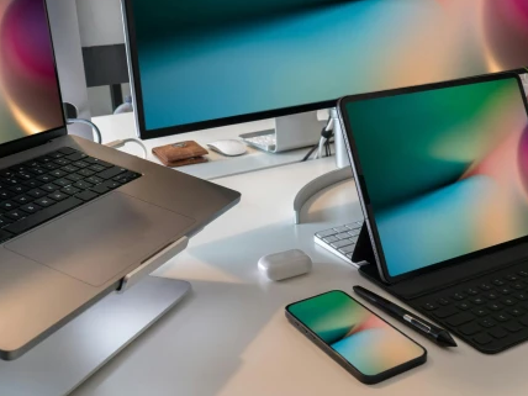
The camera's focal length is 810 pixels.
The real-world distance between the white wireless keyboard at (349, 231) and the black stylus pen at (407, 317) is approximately 21.0 cm.
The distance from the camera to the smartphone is 72.6 cm.
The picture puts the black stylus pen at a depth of 74.6 cm.
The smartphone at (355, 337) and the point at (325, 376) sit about 5.7 cm from each other.
